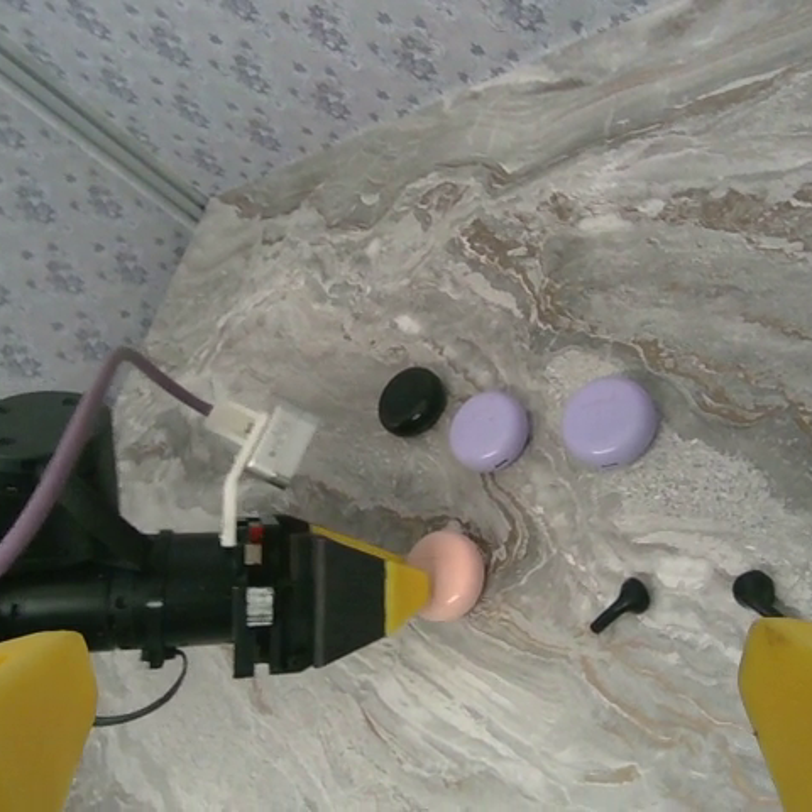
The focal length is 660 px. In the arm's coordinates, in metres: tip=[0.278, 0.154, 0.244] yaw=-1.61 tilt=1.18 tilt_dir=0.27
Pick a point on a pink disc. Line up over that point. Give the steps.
Pink disc: at (444, 554)
Going straight down, the gripper lands at: (781, 791)
Gap right in the picture ≈ -0.130 m
Gap up in the picture ≈ 0.118 m
Picture right, in the arm's axes = (cos(yaw), sin(yaw)) = (cos(-1.61), sin(-1.61)) = (-0.039, -0.999)
Picture up, in the arm's axes = (-sin(yaw), cos(yaw)) = (0.999, -0.039)
Move = gap right × picture right + gap up × picture up = -0.130 × (-0.039, -0.999) + 0.118 × (0.999, -0.039) = (0.123, 0.125) m
Target = tip + move = (0.278, 0.154) + (0.123, 0.125) = (0.401, 0.279) m
Distance to move = √(0.123² + 0.125²) = 0.175 m
Lined up before moving (within 0.02 m)? 0.175 ≥ 0.02, so no
